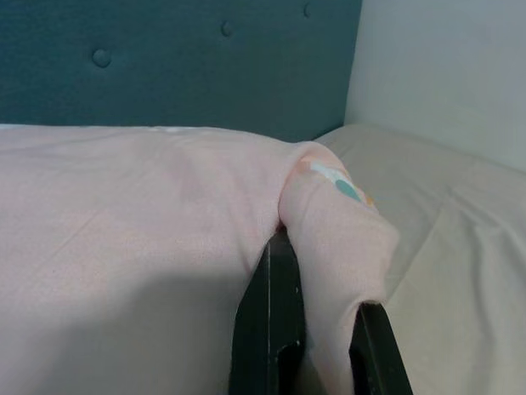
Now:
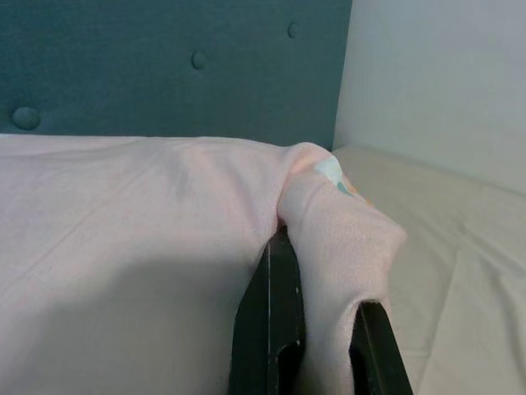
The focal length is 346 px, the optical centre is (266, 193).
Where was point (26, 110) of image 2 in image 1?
[102, 52]
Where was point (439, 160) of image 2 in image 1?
[437, 136]
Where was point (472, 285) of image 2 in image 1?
[450, 232]
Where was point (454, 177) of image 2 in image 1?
[449, 152]
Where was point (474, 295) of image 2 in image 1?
[450, 239]
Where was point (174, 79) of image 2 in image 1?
[208, 42]
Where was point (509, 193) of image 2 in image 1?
[498, 168]
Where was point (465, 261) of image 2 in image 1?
[446, 215]
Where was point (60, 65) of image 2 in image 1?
[127, 20]
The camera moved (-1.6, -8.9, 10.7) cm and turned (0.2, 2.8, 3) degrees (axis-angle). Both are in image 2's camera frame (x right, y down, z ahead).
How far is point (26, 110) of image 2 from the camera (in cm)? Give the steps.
In image 1: (102, 52)
Lens distortion: small
Without the rotation = (102, 52) rotated by (-0.2, -2.8, -3) degrees = (74, 59)
Parallax in y = 59 - 110 = -51 px
Pixels from centre = 59 - 193 = -134 px
Depth = (focal length * move down - pixels from centre * move ahead) / parallax = (346 * (-8.9) - (-134) * 10.7) / (-51) = (-3079.4 - (-1433.8)) / (-51) = -1645.6 / (-51) = 32.3 cm
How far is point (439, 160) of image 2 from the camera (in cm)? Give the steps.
In image 1: (437, 136)
Lens distortion: small
Without the rotation = (437, 136) rotated by (-0.2, -2.8, -3) degrees = (413, 130)
Parallax in y = 130 - 160 = -30 px
Pixels from centre = 130 - 193 = -63 px
Depth = (focal length * move down - pixels from centre * move ahead) / parallax = (346 * (-8.9) - (-63) * 10.7) / (-30) = (-3079.4 - (-674.1)) / (-30) = -2405.3 / (-30) = 80.2 cm
